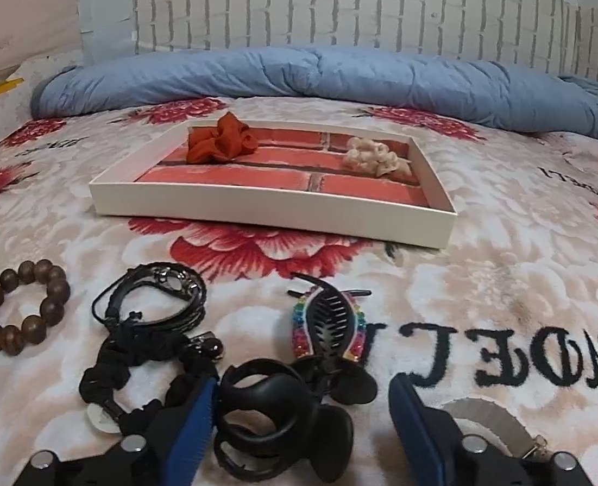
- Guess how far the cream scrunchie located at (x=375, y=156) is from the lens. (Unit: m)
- 0.37 meters
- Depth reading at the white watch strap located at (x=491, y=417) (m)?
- 0.12 meters
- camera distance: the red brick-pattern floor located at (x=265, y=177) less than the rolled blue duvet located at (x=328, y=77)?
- Yes
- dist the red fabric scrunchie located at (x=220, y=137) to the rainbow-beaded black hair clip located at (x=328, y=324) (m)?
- 0.29 meters
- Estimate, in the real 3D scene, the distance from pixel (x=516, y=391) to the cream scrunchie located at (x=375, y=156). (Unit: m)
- 0.29 meters
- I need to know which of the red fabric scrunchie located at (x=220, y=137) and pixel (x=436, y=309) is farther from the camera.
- The red fabric scrunchie located at (x=220, y=137)
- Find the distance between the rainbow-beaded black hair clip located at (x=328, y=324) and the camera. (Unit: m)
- 0.17 meters
